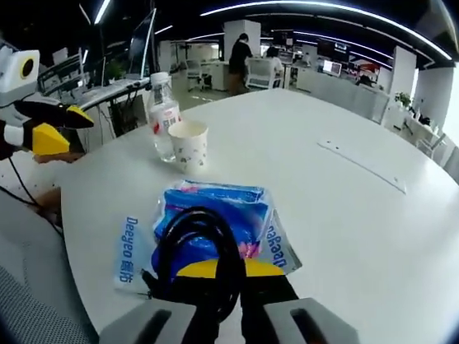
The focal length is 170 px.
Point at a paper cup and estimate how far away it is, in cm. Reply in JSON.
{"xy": [183, 144], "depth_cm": 25.7}
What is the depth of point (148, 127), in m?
0.486
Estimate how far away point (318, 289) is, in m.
0.151
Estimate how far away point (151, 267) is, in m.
0.171
